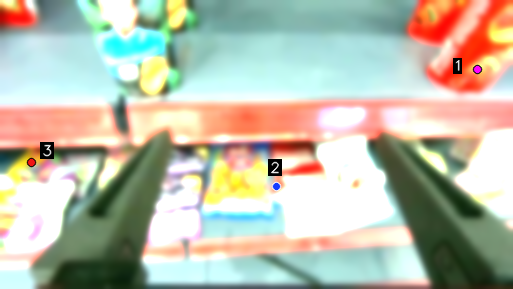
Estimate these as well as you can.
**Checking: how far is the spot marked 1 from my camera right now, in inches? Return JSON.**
{"result_in": 10.9}

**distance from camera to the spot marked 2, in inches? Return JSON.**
{"result_in": 26.0}

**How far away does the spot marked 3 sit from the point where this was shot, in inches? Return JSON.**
{"result_in": 27.0}

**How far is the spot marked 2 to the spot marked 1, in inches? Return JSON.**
{"result_in": 18.2}

